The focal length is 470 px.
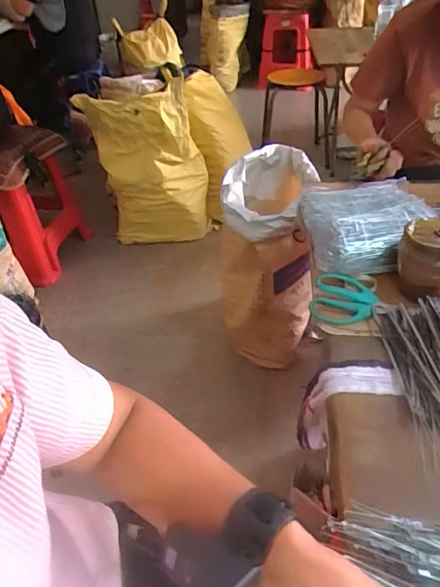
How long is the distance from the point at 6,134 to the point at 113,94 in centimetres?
40.5

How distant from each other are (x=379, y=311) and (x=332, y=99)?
6.772ft

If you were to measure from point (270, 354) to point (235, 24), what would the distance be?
196.0 centimetres

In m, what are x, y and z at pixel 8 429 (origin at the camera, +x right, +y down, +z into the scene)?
(-0.114, 0.073, 0.251)

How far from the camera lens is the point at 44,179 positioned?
5.758 ft

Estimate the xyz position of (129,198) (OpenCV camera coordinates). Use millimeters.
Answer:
(-335, -353, 1733)

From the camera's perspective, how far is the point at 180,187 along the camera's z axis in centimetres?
173.5

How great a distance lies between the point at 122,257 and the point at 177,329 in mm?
519

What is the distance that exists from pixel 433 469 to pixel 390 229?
0.40 m

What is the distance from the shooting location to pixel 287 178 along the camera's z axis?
1.40 meters

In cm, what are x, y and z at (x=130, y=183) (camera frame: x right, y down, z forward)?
(-32.5, -40.3, 169.9)

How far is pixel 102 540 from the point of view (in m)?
0.43

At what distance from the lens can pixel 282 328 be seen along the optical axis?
1349 millimetres

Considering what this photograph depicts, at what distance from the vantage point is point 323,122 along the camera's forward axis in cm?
237.0

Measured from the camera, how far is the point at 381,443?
525mm

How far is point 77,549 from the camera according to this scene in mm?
404

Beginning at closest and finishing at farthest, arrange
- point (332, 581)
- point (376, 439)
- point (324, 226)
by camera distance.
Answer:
point (332, 581), point (376, 439), point (324, 226)

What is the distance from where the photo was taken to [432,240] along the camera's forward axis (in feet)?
2.16

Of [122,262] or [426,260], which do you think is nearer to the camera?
[426,260]

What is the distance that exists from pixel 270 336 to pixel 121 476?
3.351ft

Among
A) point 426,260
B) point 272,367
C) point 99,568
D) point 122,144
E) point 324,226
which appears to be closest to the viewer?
point 99,568

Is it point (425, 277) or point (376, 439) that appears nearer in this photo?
point (376, 439)

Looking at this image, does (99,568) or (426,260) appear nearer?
(99,568)
